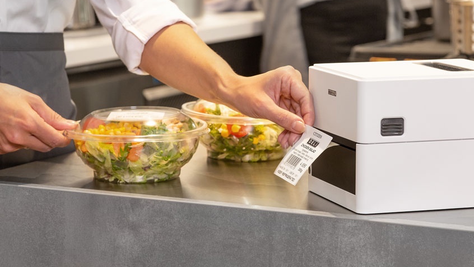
The clear plastic salad bowl at pixel (137, 142) lies at roughly 1.4 m from the camera.
